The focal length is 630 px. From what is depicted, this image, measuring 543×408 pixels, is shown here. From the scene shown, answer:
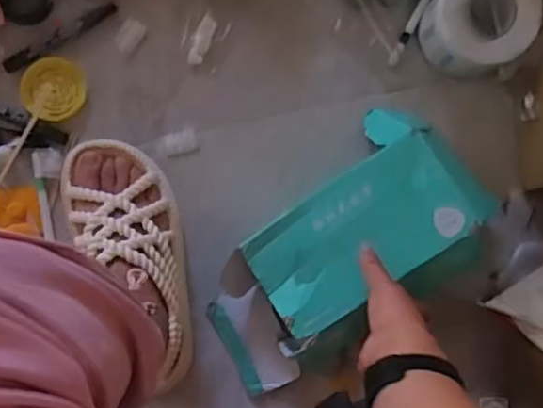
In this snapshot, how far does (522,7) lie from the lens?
2.134 feet

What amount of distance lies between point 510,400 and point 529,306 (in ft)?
0.435

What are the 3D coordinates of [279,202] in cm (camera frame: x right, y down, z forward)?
(0.6, -0.1, 66.9)

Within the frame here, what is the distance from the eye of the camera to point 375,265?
0.574m

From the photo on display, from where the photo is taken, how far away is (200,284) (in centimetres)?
64.8

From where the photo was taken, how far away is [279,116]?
2.228 feet

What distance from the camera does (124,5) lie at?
0.669m

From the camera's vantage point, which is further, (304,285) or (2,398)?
(304,285)

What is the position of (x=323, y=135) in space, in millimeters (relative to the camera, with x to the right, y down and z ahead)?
(52, -70, 676)

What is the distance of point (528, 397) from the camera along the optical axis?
0.655 m

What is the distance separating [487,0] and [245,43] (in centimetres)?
23.9

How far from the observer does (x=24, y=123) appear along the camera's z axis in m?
0.635

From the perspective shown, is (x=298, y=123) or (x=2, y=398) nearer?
(x=2, y=398)

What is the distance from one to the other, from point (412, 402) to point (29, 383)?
0.256 m

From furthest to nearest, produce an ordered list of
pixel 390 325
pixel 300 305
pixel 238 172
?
1. pixel 238 172
2. pixel 300 305
3. pixel 390 325

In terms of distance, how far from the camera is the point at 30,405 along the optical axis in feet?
0.722

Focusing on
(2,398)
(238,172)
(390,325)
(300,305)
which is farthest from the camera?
(238,172)

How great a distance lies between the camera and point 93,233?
57.1cm

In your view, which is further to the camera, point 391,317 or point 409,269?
point 409,269

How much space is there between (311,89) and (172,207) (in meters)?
0.193

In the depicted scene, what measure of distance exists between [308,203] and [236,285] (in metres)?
0.108

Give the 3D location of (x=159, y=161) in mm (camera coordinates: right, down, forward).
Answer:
(-118, -44, 659)

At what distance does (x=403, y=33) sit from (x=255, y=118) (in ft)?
0.597
